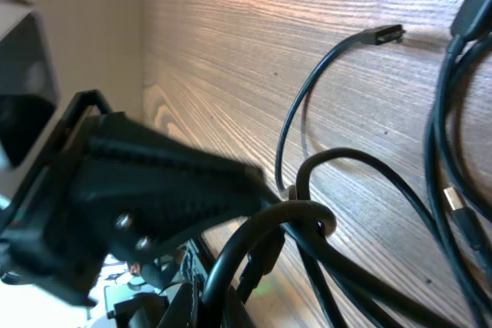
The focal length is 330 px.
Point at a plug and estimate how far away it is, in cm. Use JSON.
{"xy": [384, 34], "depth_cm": 20.2}
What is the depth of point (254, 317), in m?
0.42
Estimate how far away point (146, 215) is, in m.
0.14
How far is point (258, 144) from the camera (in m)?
0.36
